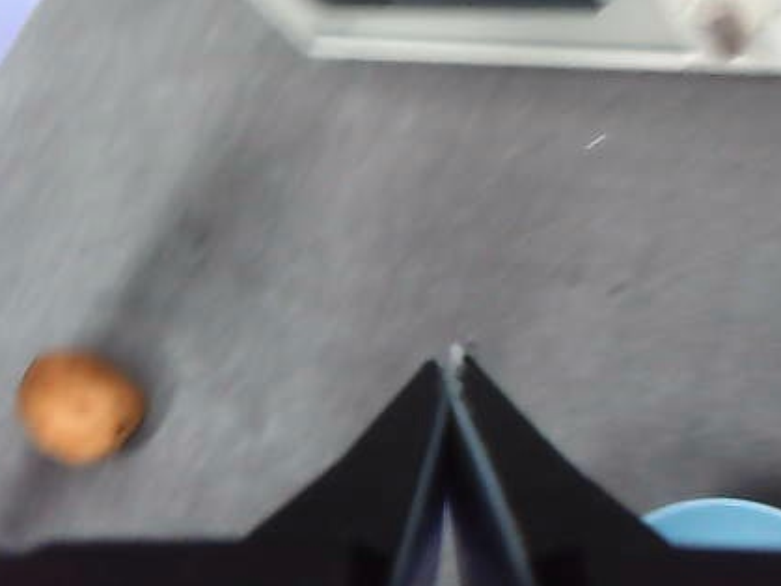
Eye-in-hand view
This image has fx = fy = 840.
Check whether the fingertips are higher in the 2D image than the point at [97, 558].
Yes.
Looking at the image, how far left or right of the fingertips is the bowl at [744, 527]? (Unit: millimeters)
It's 111 mm right.
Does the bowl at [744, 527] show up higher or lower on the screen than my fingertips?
In the photo, the bowl at [744, 527] appears lower than the fingertips.
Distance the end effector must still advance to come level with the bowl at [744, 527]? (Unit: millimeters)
Roughly 144 mm.
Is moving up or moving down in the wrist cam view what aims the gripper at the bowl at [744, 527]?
Shift down, then it points at the bowl at [744, 527].
